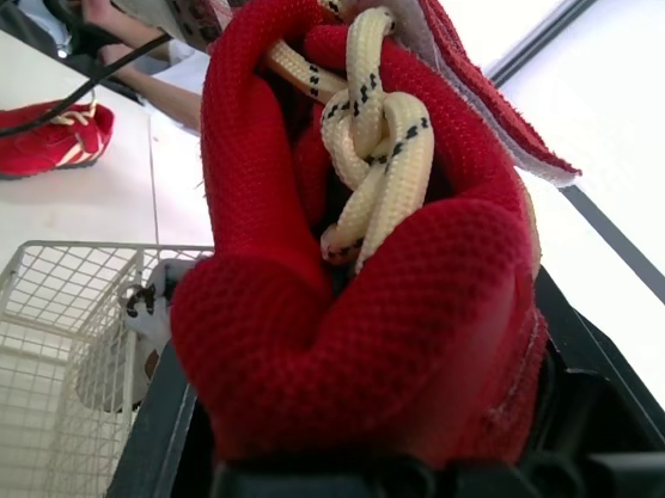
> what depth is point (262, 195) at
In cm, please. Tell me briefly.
About 6.1 cm.
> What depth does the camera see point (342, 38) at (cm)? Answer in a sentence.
It's 7.1 cm away.
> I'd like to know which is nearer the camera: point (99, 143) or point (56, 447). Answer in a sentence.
That's point (56, 447).
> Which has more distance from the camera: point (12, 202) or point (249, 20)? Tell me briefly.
Farther: point (12, 202)
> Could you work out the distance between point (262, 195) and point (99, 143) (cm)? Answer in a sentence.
That's roughly 52.5 cm.
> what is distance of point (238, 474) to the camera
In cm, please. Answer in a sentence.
Its depth is about 5.4 cm.
